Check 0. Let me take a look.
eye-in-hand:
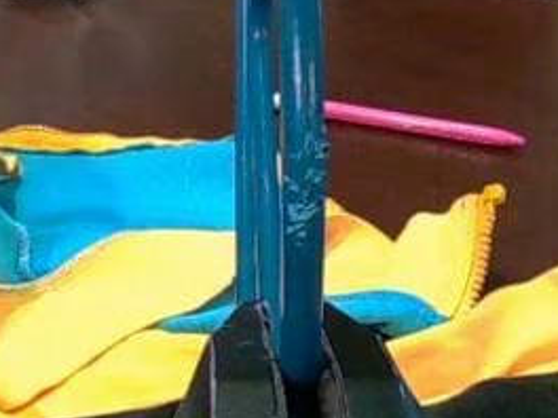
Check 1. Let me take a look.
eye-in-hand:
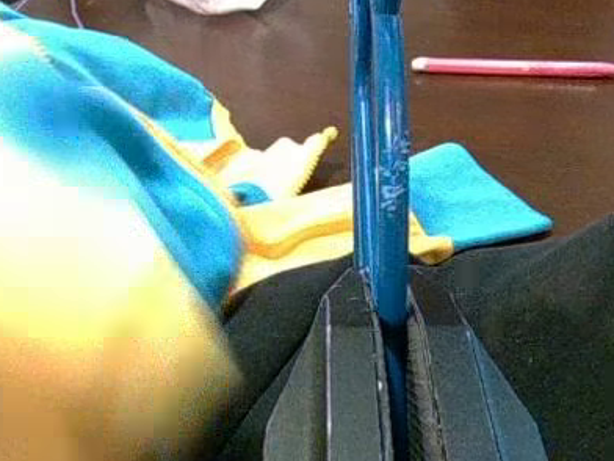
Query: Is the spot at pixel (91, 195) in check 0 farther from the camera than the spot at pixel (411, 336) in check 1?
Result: Yes
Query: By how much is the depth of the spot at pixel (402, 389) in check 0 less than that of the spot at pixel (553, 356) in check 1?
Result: 7.4cm
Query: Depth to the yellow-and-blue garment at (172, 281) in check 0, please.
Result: 34.0cm
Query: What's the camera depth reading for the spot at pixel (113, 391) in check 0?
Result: 30.0cm
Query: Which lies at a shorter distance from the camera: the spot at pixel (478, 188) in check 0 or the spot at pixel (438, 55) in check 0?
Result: The spot at pixel (478, 188) in check 0
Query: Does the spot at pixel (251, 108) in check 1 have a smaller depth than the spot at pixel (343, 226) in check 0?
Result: No
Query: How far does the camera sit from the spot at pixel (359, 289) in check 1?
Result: 9.4cm
